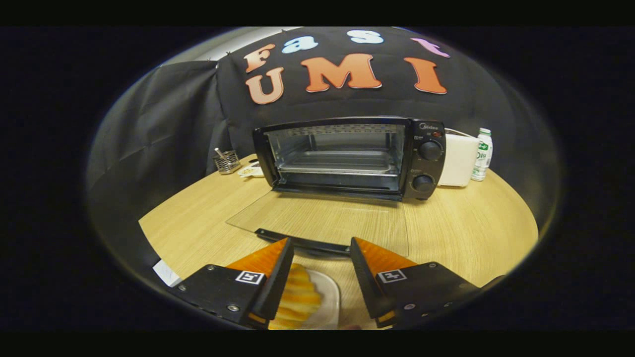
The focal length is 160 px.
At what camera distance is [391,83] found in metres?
0.58

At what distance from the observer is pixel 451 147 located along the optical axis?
10.03 inches

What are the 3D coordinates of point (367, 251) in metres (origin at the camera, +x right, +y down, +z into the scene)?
(0.036, 0.060, 0.115)

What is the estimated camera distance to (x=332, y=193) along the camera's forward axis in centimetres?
32.2

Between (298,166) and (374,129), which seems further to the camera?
(298,166)

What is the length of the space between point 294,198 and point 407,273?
1.029 feet

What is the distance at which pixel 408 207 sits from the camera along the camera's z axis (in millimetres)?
278

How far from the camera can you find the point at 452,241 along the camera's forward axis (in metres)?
0.18

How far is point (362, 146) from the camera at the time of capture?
0.44m

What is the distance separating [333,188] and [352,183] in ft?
0.14

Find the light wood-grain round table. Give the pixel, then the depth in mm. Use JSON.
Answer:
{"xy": [198, 218], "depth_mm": 330}

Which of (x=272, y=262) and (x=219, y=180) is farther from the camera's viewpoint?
(x=219, y=180)

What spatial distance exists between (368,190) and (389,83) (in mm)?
683

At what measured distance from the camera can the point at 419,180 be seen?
235 millimetres

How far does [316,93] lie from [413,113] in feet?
1.70

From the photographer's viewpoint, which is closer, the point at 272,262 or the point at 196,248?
the point at 272,262

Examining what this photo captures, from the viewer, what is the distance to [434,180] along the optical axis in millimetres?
226

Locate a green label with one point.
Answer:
(482, 153)

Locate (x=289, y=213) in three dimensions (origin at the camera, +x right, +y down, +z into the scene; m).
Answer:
(-0.063, 0.065, 0.311)
